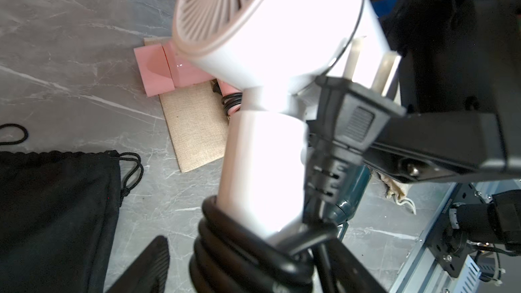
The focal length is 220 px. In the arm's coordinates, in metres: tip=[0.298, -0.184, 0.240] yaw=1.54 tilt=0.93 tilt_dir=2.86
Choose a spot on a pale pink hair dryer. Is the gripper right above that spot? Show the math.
Pale pink hair dryer: at (158, 68)
Spot straight below the gripper: (247, 246)
Gap right in the image ~ -0.070 m
Gap up in the image ~ 0.196 m
Image right, in the arm's axes = (cos(yaw), sin(yaw)) = (cos(1.54), sin(1.54)) = (0.031, 1.000)
Image up, in the arm's axes = (-sin(yaw), cos(yaw)) = (-1.000, 0.031)
Move = gap right * image right + gap up * image up = -0.070 * (0.031, 1.000) + 0.196 * (-1.000, 0.031) = (-0.198, -0.064) m
Target = tip + move = (0.298, -0.184) + (-0.198, -0.064) = (0.100, -0.248) m
Length of the move = sqrt((-0.198)**2 + (-0.064)**2) = 0.208 m
Lined up (within 0.02 m)? 0.208 >= 0.02, so no
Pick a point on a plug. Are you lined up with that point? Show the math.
Plug: at (349, 117)
Spot straight below the gripper: (247, 246)
Gap right in the image ~ 0.019 m
Gap up in the image ~ 0.038 m
Image right, in the arm's axes = (cos(yaw), sin(yaw)) = (cos(1.54), sin(1.54)) = (0.031, 1.000)
Image up, in the arm's axes = (-sin(yaw), cos(yaw)) = (-1.000, 0.031)
Move = gap right * image right + gap up * image up = 0.019 * (0.031, 1.000) + 0.038 * (-1.000, 0.031) = (-0.037, 0.020) m
Target = tip + move = (0.298, -0.184) + (-0.037, 0.020) = (0.261, -0.164) m
Length of the move = sqrt((-0.037)**2 + 0.020**2) = 0.042 m
Lined up (within 0.02 m)? 0.042 >= 0.02, so no
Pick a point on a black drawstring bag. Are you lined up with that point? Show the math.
Black drawstring bag: at (20, 218)
Spot straight below the gripper: (247, 246)
Gap right in the image ~ -0.168 m
Gap up in the image ~ 0.015 m
Image right, in the arm's axes = (cos(yaw), sin(yaw)) = (cos(1.54), sin(1.54)) = (0.031, 1.000)
Image up, in the arm's axes = (-sin(yaw), cos(yaw)) = (-1.000, 0.031)
Move = gap right * image right + gap up * image up = -0.168 * (0.031, 1.000) + 0.015 * (-1.000, 0.031) = (-0.020, -0.168) m
Target = tip + move = (0.298, -0.184) + (-0.020, -0.168) = (0.278, -0.352) m
Length of the move = sqrt((-0.020)**2 + (-0.168)**2) = 0.169 m
Lined up (within 0.02 m)? 0.169 >= 0.02, so no
